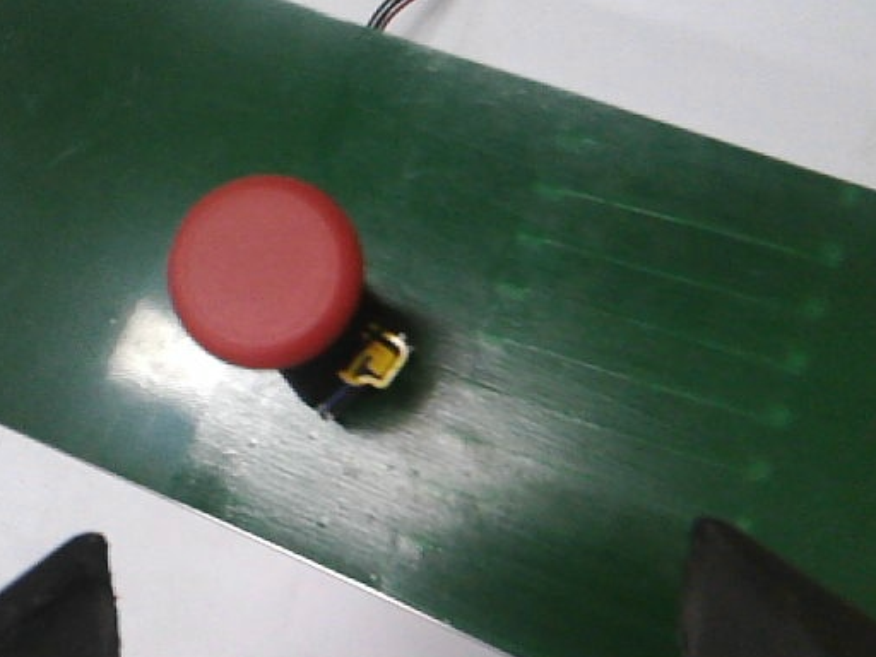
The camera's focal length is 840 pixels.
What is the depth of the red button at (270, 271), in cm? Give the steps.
Physical span ≈ 3.7 cm
Endpoints: (168, 271), (361, 271)
Apparent span = 361 - 168 = 193 px
Distance from the camera = focal length · physical span / apparent span = 840 · 3.7 / 193 = 16.1 cm
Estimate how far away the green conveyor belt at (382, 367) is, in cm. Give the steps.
Physical span ≈ 14.4 cm
Endpoints: (321, 561), (479, 68)
Apparent span = √((479 - 321)² + (561 - 68)²) = 518 px
Distance from the camera = focal length · physical span / apparent span = 840 · 14.4 / 518 = 23.4 cm
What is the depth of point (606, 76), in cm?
31.1
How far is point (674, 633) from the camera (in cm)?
20.9
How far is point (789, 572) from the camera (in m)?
0.098
